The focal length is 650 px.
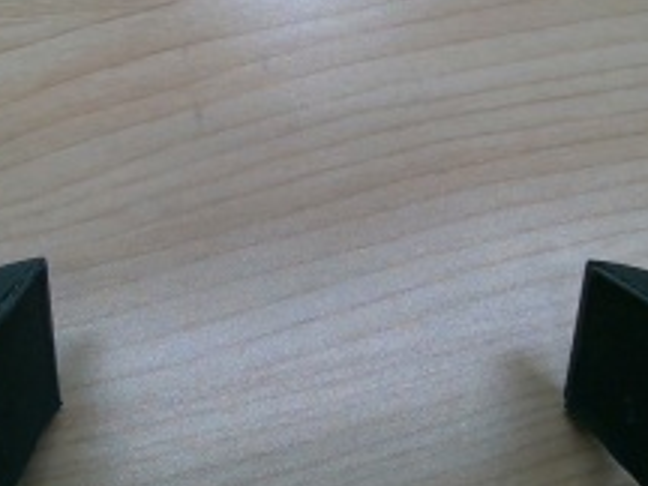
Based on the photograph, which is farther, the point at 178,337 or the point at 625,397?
the point at 178,337

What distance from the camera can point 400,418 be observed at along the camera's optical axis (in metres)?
0.103

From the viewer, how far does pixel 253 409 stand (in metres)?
0.101

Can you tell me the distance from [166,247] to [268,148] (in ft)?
0.093

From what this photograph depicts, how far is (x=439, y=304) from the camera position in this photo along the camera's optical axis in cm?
11.3

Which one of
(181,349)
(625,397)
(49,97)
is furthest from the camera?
(49,97)

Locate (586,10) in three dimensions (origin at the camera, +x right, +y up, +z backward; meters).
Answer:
(0.058, 0.052, -0.152)

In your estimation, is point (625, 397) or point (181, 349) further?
point (181, 349)

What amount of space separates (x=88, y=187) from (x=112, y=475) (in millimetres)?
53

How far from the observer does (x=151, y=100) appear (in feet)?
0.423

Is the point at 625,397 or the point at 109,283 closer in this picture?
the point at 625,397

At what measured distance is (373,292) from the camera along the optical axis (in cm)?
11.3

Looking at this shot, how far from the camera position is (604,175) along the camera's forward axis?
0.426 ft

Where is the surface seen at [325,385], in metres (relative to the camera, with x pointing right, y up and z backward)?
(0.000, -0.023, -0.104)

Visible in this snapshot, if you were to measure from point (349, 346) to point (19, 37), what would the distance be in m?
0.096

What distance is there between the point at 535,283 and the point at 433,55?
0.054 m

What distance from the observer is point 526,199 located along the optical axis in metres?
0.125

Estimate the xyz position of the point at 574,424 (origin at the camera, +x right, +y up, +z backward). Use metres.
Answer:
(0.039, -0.029, -0.106)

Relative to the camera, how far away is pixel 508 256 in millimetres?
119

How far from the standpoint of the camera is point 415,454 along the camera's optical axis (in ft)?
0.330

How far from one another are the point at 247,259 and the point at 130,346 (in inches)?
0.98

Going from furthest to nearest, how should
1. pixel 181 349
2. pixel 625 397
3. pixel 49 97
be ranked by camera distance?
pixel 49 97, pixel 181 349, pixel 625 397
